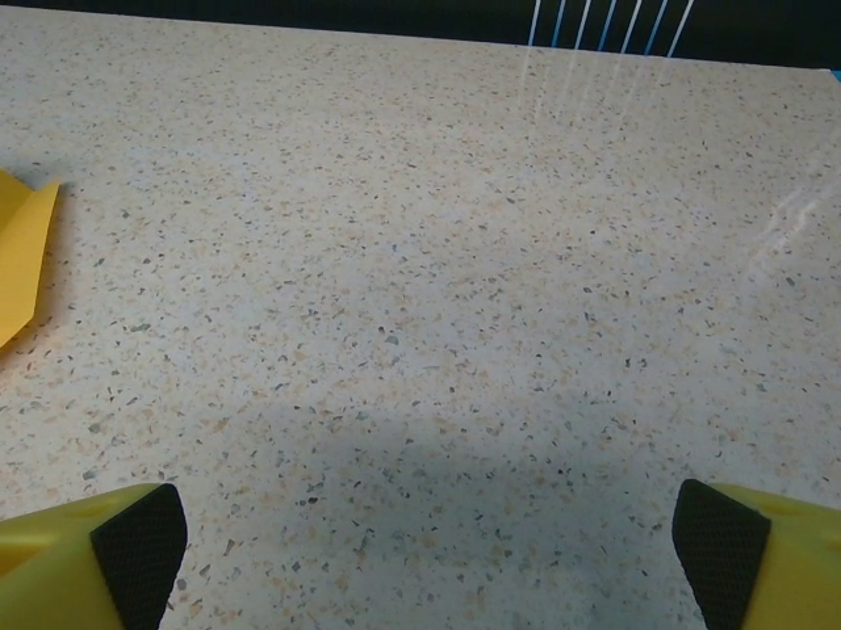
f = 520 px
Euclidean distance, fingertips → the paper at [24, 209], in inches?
The fingertips are 10.1 inches from the paper at [24, 209].

